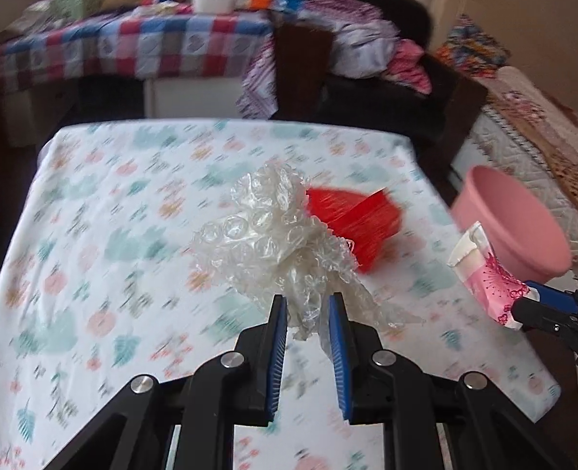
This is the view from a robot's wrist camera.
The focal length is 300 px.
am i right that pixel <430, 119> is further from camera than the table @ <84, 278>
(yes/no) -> yes
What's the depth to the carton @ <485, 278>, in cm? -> about 18.9 cm
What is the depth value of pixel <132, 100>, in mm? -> about 1204 mm
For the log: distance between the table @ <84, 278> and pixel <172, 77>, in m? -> about 0.890 m
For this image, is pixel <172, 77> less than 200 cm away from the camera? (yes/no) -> yes
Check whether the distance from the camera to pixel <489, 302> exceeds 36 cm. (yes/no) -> no
